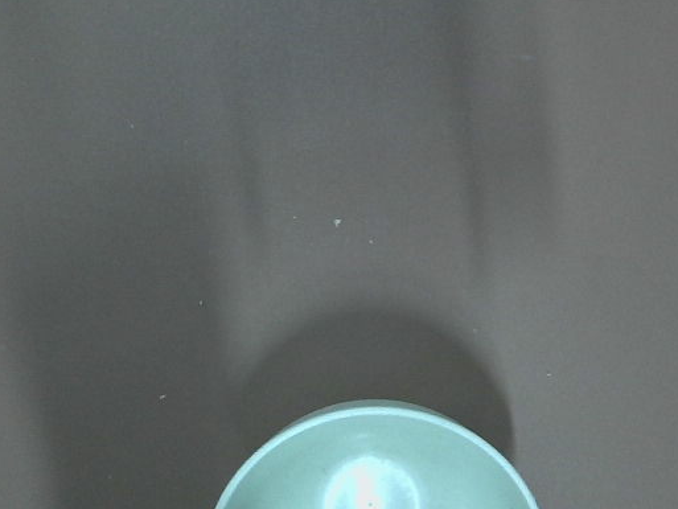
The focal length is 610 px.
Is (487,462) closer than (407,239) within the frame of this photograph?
Yes

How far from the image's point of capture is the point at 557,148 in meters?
0.272

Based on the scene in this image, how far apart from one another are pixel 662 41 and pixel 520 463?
0.201 m

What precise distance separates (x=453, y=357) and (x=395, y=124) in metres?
0.109

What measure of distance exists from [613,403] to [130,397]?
0.743 ft

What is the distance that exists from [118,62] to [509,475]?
237 millimetres

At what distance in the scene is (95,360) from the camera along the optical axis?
283 mm

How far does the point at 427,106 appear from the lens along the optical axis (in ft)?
0.890

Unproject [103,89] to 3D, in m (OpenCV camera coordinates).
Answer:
(-0.103, -0.072, 0.272)

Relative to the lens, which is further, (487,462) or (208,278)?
(208,278)

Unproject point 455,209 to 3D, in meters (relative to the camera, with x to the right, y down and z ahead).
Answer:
(0.052, -0.020, 0.275)

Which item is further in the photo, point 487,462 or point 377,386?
point 377,386

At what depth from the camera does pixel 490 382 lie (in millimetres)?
282

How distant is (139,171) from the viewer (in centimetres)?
27.6

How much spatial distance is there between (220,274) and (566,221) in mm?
159

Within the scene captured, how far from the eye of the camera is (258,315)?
28.1cm

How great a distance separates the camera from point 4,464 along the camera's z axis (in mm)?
288

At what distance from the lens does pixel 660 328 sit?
27.9 cm

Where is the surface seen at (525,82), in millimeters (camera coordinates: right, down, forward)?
(82, -75, 270)

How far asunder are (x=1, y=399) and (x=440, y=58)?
25.4 centimetres

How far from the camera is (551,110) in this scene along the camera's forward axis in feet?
0.888
